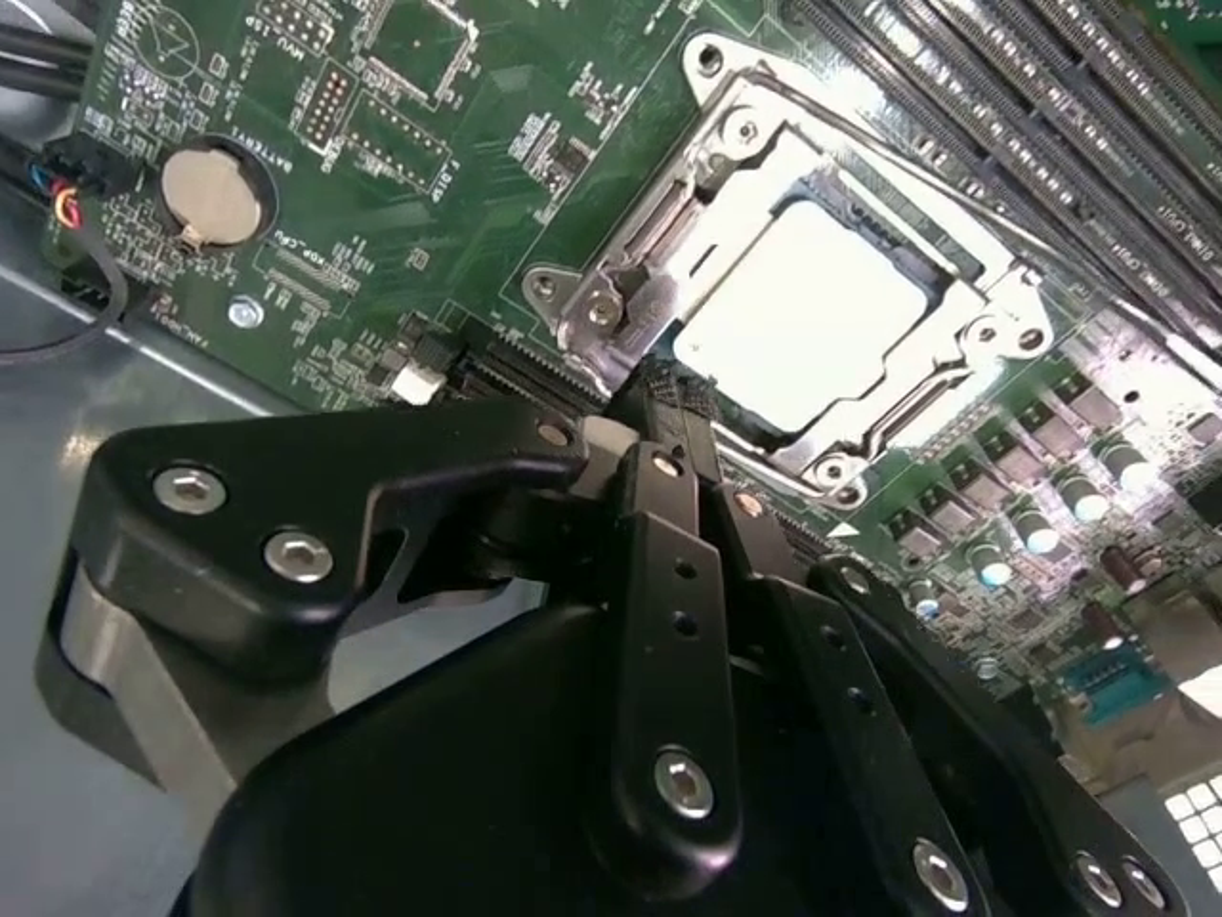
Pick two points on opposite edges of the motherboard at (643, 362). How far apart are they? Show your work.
True size ≈ 22.7 cm
Endpoints: (224, 362), (1209, 362)
Size in pixels = 1209 − 224 = 985 px
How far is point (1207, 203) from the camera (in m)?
0.149
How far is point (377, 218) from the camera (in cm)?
16.0
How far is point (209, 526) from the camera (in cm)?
6.8
